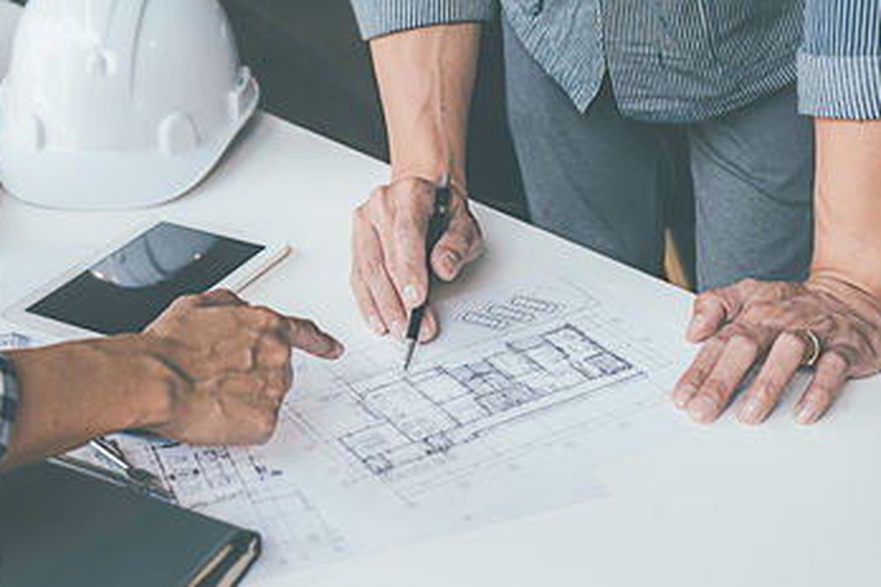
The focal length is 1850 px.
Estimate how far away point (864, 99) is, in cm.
138.3
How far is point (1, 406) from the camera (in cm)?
113.4
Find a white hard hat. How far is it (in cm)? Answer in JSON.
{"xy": [120, 84], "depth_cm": 157.2}
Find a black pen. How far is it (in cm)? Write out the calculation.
Position in the image: (431, 241)
Endpoints: (406, 370), (449, 175)
Apparent size = √((449 - 406)² + (370 - 175)²) = 200 px
Real size ≈ 15.9 cm
Depth = focal length × real size / apparent size = 1850 × 15.9 / 200 = 147.1 cm
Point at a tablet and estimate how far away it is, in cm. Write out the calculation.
Position in the image: (143, 279)
Endpoints: (6, 317), (282, 244)
Apparent size = √((282 - 6)² + (317 - 244)²) = 285 px
Real size ≈ 22.7 cm
Depth = focal length × real size / apparent size = 1850 × 22.7 / 285 = 147.4 cm
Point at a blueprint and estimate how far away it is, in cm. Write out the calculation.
Position in the image: (436, 431)
Endpoints: (178, 502), (679, 350)
Apparent size = √((679 - 178)² + (502 - 350)²) = 524 px
Real size ≈ 36.0 cm
Depth = focal length × real size / apparent size = 1850 × 36.0 / 524 = 127.1 cm
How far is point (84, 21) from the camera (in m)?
1.573
